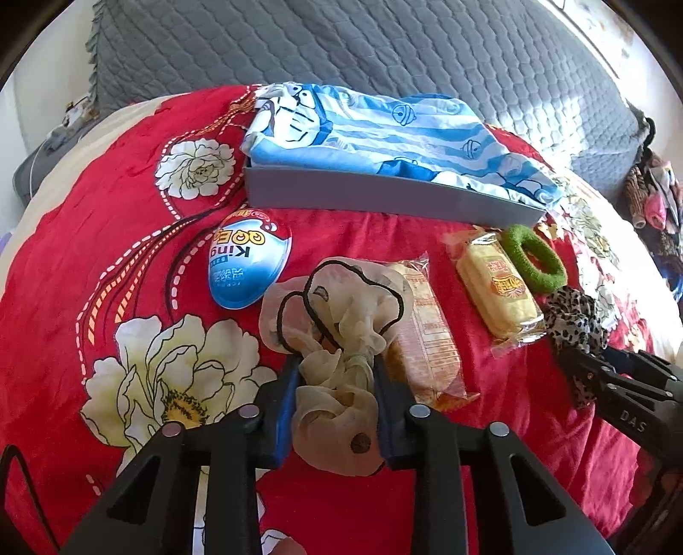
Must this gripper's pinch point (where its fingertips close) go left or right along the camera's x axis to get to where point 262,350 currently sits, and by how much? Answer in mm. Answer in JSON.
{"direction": "left", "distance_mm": 41}

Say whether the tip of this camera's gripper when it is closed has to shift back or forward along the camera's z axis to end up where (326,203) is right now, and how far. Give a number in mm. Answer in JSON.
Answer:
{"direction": "forward", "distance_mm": 71}

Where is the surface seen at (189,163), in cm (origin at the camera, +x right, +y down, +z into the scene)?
(-14.9, -12.9, 21.2)

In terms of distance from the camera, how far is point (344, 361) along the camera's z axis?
104mm

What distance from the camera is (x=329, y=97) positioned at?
0.949 ft

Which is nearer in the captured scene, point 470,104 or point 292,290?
point 292,290

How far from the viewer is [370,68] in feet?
1.375

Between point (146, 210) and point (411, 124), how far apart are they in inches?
13.91

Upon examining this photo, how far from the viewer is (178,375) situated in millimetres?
121

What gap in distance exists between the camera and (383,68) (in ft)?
1.376

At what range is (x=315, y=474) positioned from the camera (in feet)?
0.339

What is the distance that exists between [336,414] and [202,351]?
8.8 cm

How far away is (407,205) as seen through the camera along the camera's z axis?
8.19 inches

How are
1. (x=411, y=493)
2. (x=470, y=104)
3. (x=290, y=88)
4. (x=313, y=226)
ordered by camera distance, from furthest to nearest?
1. (x=470, y=104)
2. (x=290, y=88)
3. (x=313, y=226)
4. (x=411, y=493)

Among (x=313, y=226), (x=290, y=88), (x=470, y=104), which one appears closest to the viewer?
(x=313, y=226)

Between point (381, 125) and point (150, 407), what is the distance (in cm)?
39.7

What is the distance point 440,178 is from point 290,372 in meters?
0.185

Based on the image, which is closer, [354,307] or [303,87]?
[354,307]

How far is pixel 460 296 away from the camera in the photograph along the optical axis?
168 mm

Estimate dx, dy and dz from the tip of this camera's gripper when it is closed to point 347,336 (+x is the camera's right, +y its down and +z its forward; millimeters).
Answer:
(4, -16, -23)

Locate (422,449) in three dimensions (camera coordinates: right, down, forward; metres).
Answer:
(0.023, 0.043, 0.060)

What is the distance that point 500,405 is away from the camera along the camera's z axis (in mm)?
128

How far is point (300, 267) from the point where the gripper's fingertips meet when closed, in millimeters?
70

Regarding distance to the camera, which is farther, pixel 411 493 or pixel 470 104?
pixel 470 104

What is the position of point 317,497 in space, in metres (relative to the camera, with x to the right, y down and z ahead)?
(-0.010, 0.096, 0.096)

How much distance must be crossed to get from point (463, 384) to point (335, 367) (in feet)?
0.238
